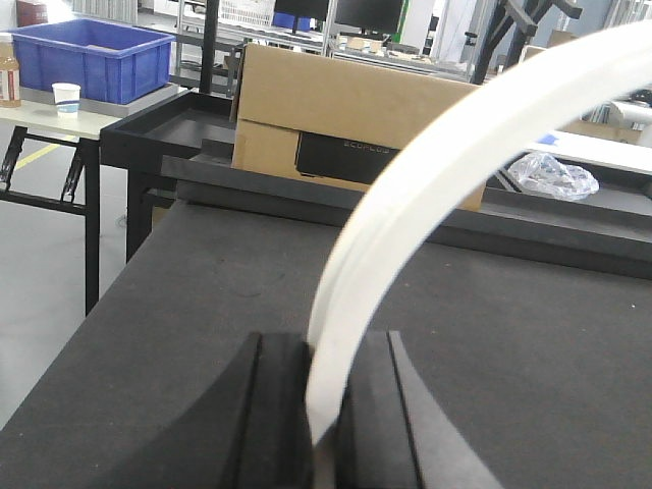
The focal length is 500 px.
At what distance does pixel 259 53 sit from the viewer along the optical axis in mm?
835

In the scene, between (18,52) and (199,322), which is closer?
(199,322)

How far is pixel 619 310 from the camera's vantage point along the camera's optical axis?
0.826m

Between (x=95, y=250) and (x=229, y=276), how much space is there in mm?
890

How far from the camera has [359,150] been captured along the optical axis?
0.893m

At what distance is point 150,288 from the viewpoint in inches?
26.28

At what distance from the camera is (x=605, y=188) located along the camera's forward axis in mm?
1835

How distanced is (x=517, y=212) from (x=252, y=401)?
3.710 feet

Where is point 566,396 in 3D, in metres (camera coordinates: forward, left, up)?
(0.606, -0.299, -0.212)

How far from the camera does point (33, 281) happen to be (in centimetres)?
184.0

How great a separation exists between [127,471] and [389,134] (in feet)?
2.789

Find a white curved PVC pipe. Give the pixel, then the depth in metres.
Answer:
[428,178], 0.082 metres

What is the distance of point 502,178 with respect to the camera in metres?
1.306

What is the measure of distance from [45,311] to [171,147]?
2.789 ft

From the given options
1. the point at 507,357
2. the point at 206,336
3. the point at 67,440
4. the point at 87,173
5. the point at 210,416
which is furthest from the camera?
the point at 87,173

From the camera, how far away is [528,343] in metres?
0.694

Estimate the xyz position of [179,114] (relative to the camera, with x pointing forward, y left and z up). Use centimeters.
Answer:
(164.1, 44.1, 34.2)

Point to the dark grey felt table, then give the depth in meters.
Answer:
(203,306), 0.647 meters
